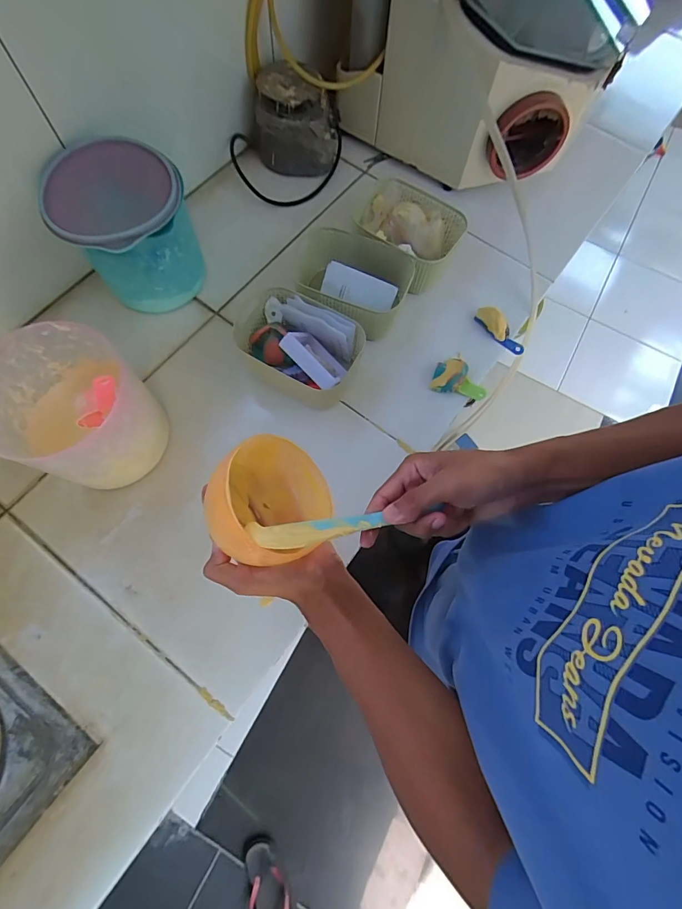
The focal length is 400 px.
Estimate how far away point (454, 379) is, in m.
0.582
